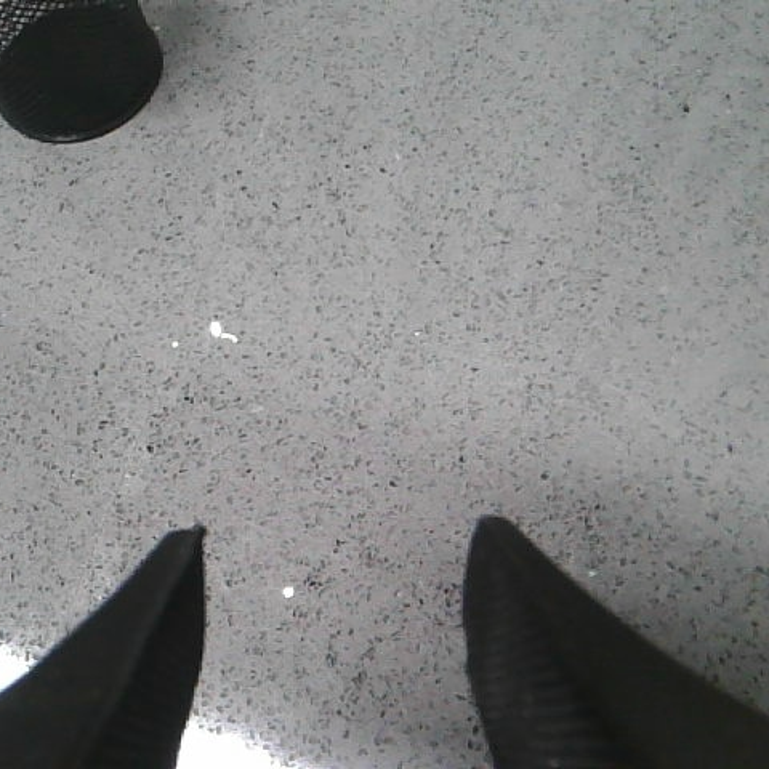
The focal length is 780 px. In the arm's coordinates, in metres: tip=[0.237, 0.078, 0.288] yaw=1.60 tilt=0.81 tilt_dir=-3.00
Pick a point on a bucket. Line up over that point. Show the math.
Bucket: at (63, 63)
Spot straight below the gripper: (406, 668)
Gap right in the image ≈ -0.125 m
Gap up in the image ≈ 0.239 m
Image right, in the arm's axes = (cos(yaw), sin(yaw)) = (cos(1.60), sin(1.60)) = (-0.029, 1.000)
Image up, in the arm's axes = (-sin(yaw), cos(yaw)) = (-1.000, -0.029)
Move = gap right × image right + gap up × image up = -0.125 × (-0.029, 1.000) + 0.239 × (-1.000, -0.029) = (-0.235, -0.132) m
Goal = tip + move = (0.237, 0.078) + (-0.235, -0.132) = (0.002, -0.054) m
Length of the move = √((-0.235)² + (-0.132)²) = 0.270 m
Already lined up (within 0.02 m)? 0.270 ≥ 0.02, so no
